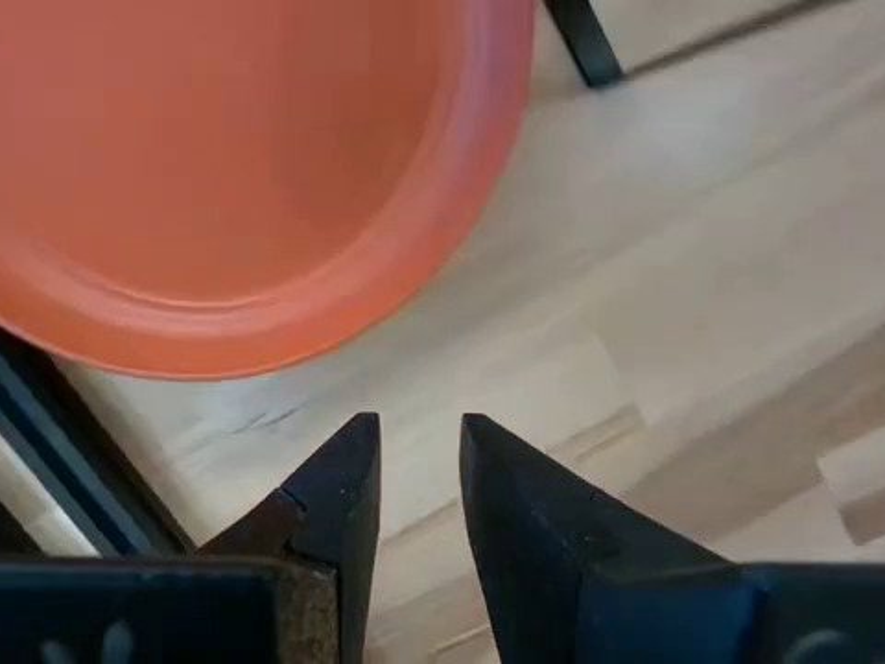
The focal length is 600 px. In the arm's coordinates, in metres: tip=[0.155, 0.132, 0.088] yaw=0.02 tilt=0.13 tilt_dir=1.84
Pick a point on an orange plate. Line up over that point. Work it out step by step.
Orange plate: at (150, 168)
Going straight down, the gripper lands at: (412, 326)
Offset right in the picture ≈ -0.084 m
Offset up in the picture ≈ 0.055 m
Picture right, in the arm's axes = (cos(yaw), sin(yaw)) = (cos(0.02), sin(0.02)) = (1.000, 0.020)
Picture up, in the arm's axes = (-sin(yaw), cos(yaw)) = (-0.020, 1.000)
Move = offset right × picture right + offset up × picture up = -0.084 × (1.000, 0.020) + 0.055 × (-0.020, 1.000) = (-0.085, 0.053) m
Target = tip + move = (0.155, 0.132) + (-0.085, 0.053) = (0.070, 0.185) m
Length of the move = √((-0.085)² + 0.053²) = 0.100 m
Lined up to begin with (within 0.02 m)? 0.100 ≥ 0.02, so no
